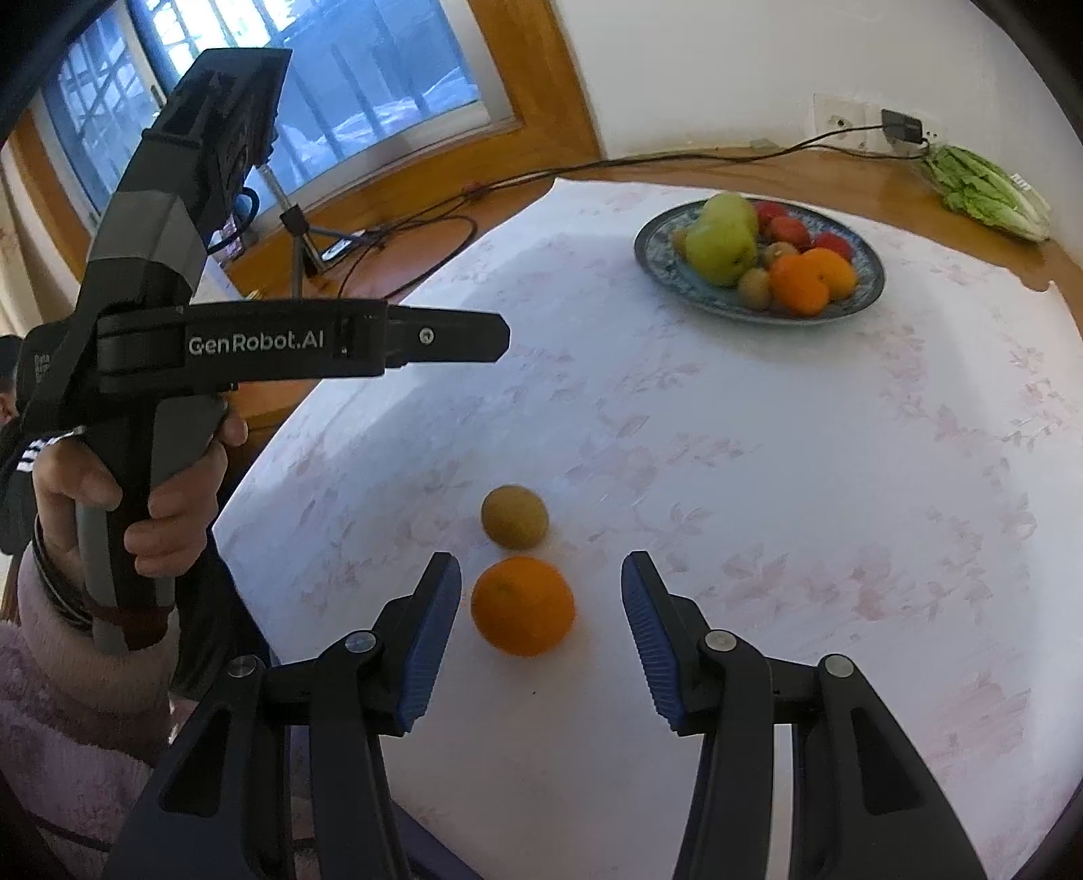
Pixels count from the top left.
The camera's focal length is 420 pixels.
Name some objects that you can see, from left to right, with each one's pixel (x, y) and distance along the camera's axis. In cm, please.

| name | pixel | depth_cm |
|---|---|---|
| black tripod | [308, 260] | 51.9 |
| orange fruit | [522, 606] | 12.6 |
| blue patterned plate | [654, 252] | 25.9 |
| green pear | [721, 252] | 20.0 |
| green pear | [724, 205] | 21.9 |
| red fruit | [766, 212] | 22.9 |
| red fruit | [791, 230] | 20.8 |
| orange fruit | [796, 283] | 17.0 |
| red fruit | [833, 242] | 18.8 |
| orange fruit | [836, 272] | 17.6 |

